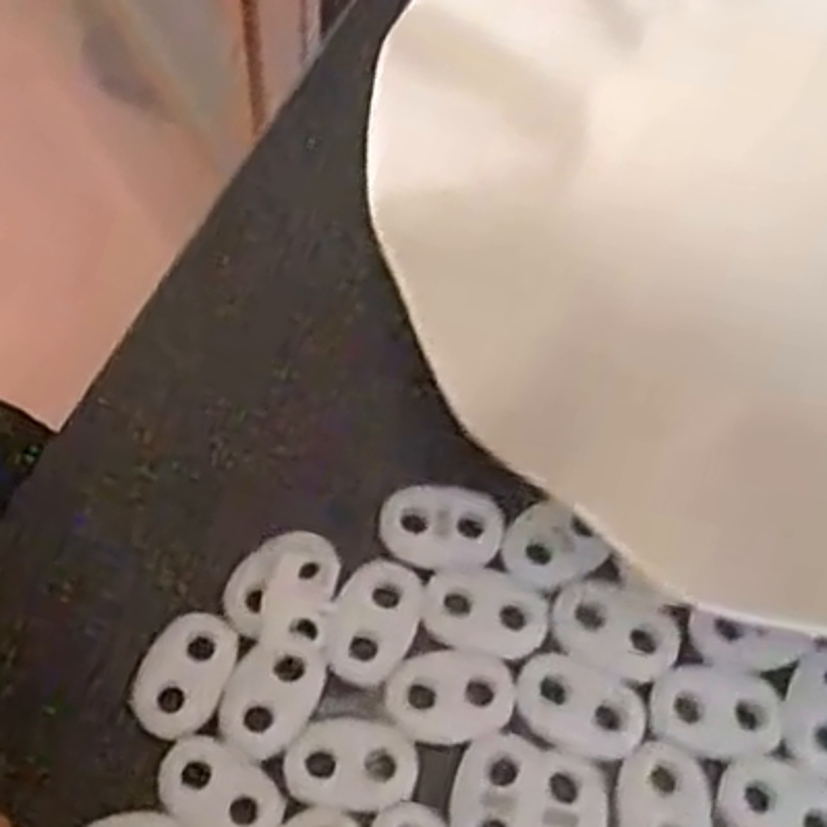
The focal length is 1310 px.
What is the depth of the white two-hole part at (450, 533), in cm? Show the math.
Edge pixels: (379, 527), (505, 527)
Physical span ≈ 2.3 cm
Span in the image = 505 − 379 = 126 px
Depth = focal length × physical span ÷ span in the image = 1310 × 2.3 ÷ 126 = 23.9 cm
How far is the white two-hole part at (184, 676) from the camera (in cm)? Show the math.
Edge pixels: (211, 614), (156, 737)
Physical span ≈ 2.4 cm
Span in the image = √((211 − 156)² + (737 − 614)²) = 135 px
Depth = focal length × physical span ÷ span in the image = 1310 × 2.4 ÷ 135 = 23.3 cm
